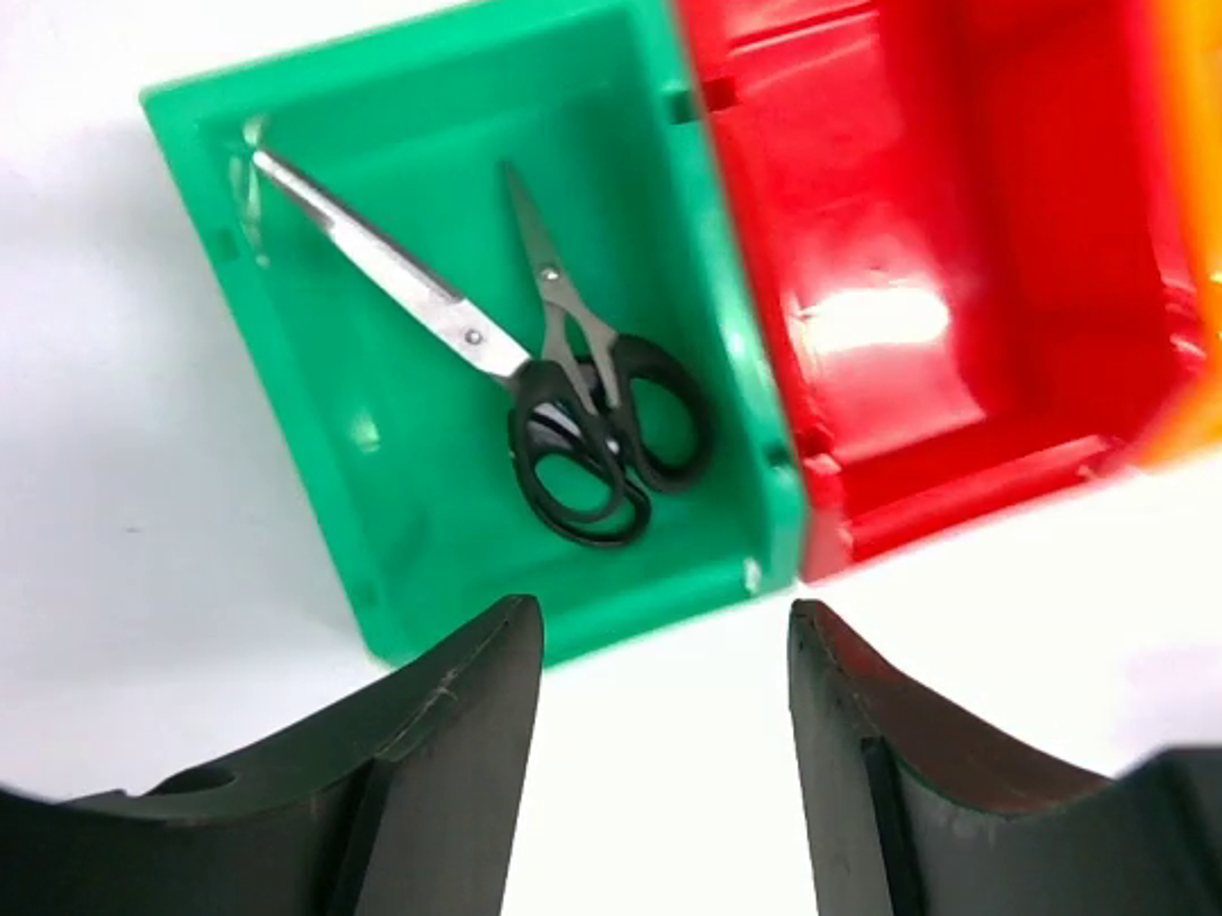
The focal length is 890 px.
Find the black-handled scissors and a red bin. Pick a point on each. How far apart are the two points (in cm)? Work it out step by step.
Black-handled scissors: pixel (576, 413), depth ≈ 26.8 cm
Red bin: pixel (939, 130), depth ≈ 29.1 cm
Gap in the image plane ≈ 15.2 cm
Depth gap = 29.1 - 26.8 = 2.3 cm
Distance = √(gap in the image plane² + depth gap²) = √(15.2² + 2.3²) = 15.4 cm
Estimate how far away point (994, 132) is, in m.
0.286
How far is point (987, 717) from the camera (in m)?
0.349
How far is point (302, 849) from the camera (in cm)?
6.0
